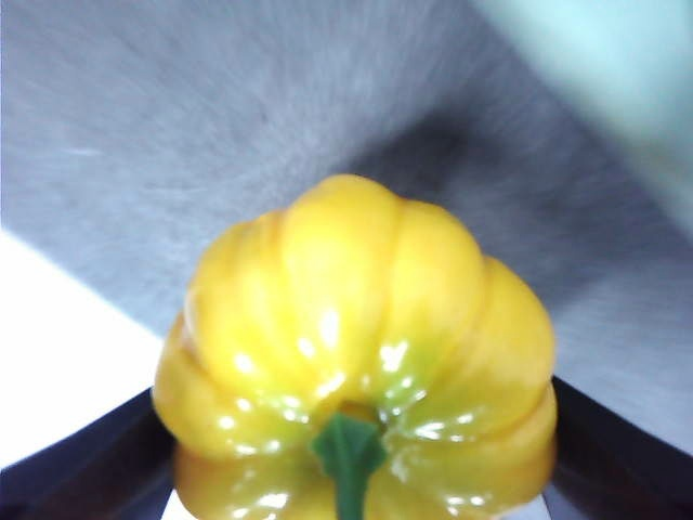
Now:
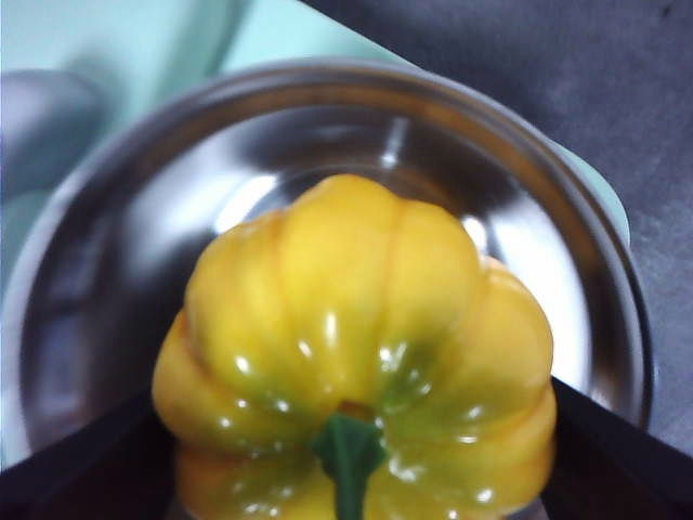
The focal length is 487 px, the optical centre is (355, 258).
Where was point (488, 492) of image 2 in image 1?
moved
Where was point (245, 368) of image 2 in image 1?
moved
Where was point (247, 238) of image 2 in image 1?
moved
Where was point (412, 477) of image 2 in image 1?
moved
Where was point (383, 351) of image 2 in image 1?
moved
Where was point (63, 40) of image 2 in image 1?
out of view
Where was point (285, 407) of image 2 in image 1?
moved
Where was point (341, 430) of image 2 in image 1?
moved
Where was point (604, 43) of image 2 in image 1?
out of view
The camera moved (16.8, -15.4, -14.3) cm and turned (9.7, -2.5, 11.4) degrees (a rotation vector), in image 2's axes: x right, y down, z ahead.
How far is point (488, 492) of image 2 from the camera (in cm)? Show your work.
In image 1: it moved, so can't triangulate
Depth by eye ≈ 7.8 cm
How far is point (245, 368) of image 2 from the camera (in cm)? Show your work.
In image 1: it moved, so can't triangulate
Depth by eye ≈ 7.7 cm
